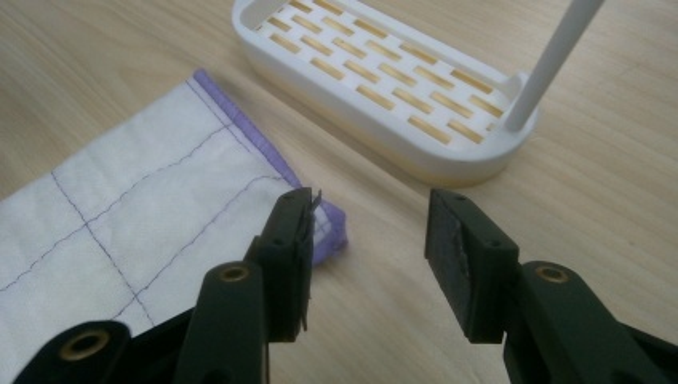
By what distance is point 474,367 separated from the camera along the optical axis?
0.425 ft

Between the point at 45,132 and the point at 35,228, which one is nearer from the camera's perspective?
the point at 35,228

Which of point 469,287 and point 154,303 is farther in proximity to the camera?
point 154,303

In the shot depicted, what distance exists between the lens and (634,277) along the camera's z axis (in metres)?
0.14

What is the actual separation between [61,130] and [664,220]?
0.992 feet

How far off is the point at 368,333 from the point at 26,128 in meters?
0.22

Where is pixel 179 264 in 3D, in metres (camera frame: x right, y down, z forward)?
(-0.071, 0.033, 0.156)

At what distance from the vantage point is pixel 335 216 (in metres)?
0.15

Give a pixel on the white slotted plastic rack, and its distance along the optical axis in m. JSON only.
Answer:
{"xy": [384, 79], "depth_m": 0.175}

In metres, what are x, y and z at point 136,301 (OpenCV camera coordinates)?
(-0.088, 0.048, 0.151)

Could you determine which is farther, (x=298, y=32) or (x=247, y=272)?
(x=298, y=32)

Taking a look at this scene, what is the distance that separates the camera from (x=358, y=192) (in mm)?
164

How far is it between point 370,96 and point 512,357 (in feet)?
0.43

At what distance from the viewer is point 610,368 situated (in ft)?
0.15

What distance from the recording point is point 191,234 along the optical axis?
0.16m

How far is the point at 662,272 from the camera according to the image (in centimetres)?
13.8

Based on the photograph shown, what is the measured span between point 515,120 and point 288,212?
0.10 metres

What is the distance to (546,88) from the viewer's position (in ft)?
0.39
